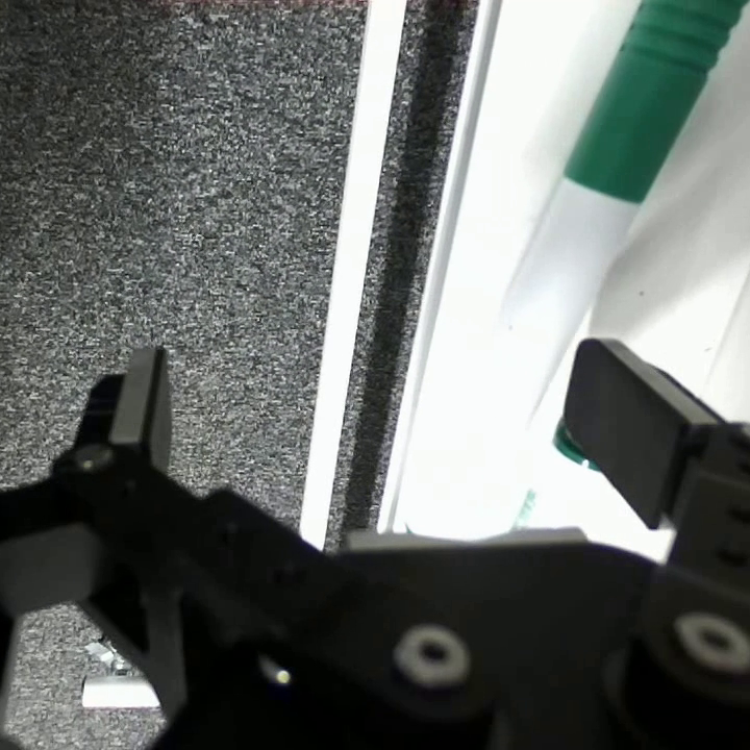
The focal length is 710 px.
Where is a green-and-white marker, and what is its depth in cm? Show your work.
Location: (674, 43)
Edge pixels: (560, 180), (633, 218)
Apparent span = sqrt((633 - 560)^2 + (218 - 180)^2) = 82 px
Actual span ≈ 1.6 cm
Distance = focal length * actual span / apparent span = 710 * 1.6 / 82 = 13.9 cm
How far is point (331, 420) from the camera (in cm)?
93.9
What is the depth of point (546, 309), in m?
0.151
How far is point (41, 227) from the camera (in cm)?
80.0
